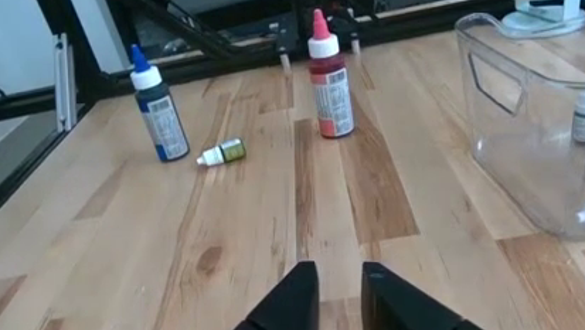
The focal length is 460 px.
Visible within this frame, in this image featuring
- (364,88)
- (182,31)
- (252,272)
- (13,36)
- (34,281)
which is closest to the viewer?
(252,272)

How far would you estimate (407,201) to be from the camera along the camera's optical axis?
351 mm

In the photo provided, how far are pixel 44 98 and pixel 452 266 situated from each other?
0.717 meters

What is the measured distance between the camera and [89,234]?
0.402m

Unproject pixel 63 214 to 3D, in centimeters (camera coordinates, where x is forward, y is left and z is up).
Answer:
(44.4, 22.4, -4.9)

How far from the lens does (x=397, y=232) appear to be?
1.054 ft

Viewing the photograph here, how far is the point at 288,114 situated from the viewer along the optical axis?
54.8 cm

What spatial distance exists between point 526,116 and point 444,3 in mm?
514

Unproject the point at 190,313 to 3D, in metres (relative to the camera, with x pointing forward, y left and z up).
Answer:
(0.292, 0.066, -0.097)

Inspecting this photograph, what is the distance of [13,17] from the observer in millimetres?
2548

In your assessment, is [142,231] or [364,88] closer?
[142,231]

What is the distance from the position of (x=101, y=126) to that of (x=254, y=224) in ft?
1.261

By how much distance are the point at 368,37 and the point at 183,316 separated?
0.550 meters

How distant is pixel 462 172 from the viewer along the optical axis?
0.370 metres

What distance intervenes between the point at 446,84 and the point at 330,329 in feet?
1.200

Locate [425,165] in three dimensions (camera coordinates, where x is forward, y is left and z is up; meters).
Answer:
(0.391, -0.114, -0.001)

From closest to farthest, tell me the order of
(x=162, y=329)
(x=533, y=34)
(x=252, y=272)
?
(x=162, y=329) < (x=252, y=272) < (x=533, y=34)

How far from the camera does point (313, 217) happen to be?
35.8cm

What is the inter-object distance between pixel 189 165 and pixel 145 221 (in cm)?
9.8

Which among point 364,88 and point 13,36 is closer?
point 364,88

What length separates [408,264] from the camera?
292 millimetres

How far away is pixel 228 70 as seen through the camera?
2.436ft

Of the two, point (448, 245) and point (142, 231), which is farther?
point (142, 231)
